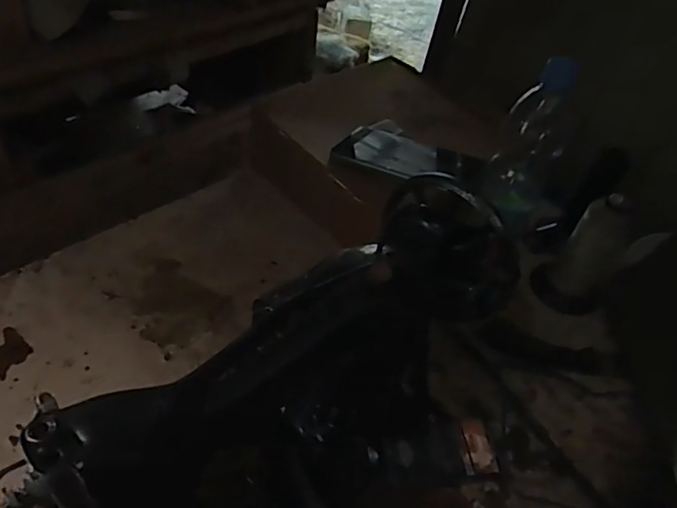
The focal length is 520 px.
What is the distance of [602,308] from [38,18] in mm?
715

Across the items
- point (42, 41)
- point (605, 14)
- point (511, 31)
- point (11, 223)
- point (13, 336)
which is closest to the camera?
point (13, 336)

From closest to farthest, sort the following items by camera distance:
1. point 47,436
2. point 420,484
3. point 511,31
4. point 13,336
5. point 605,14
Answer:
point 47,436 < point 420,484 < point 13,336 < point 605,14 < point 511,31

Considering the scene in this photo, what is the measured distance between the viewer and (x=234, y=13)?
71.6 centimetres

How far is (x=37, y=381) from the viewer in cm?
46.9

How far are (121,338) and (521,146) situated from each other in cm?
46.1

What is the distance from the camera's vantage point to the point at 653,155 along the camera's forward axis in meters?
0.72

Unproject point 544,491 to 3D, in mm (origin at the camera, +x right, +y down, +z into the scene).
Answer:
(177, 205, 450)

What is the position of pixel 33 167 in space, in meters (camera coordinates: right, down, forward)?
(-0.376, -0.106, 0.634)

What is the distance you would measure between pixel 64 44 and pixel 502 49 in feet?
2.06

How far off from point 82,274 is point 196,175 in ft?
1.00

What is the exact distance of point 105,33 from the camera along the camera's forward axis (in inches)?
24.96

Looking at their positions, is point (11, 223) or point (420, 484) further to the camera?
point (11, 223)

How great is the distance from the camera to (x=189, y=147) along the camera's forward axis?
30.91 inches

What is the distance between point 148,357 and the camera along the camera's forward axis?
501 millimetres

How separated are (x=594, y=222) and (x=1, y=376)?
1.966ft

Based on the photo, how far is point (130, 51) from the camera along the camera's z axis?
63.7 centimetres

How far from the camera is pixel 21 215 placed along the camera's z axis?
64.8 cm

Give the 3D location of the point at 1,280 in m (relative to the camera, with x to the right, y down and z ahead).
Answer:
(-0.359, 0.029, 0.544)

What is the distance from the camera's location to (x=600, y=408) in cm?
51.5

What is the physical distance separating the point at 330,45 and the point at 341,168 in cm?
59.4

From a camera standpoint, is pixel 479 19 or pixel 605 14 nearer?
pixel 605 14

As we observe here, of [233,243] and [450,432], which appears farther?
[233,243]
